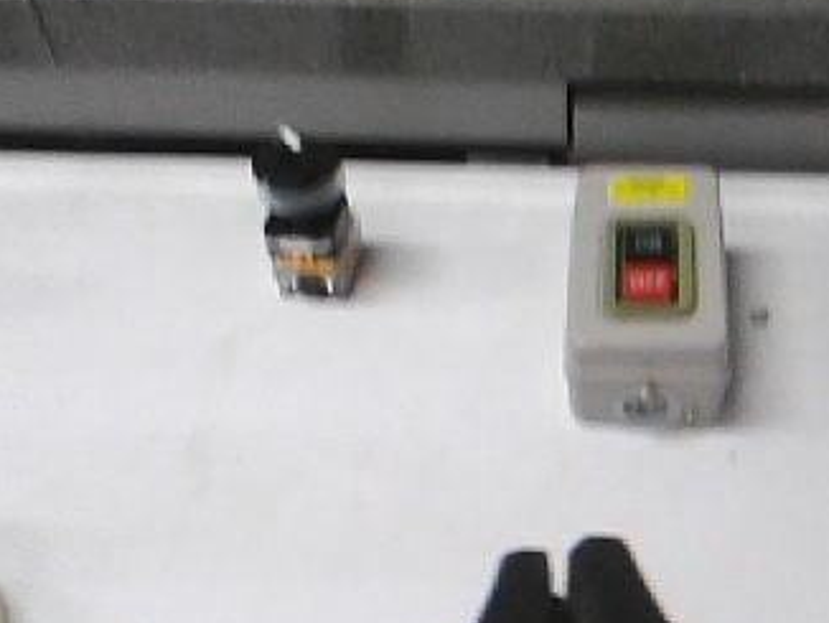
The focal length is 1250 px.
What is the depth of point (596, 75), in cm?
52.3
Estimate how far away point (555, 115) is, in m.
0.56
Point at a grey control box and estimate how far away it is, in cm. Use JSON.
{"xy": [649, 326], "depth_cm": 43.7}
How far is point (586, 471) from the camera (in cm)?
45.5
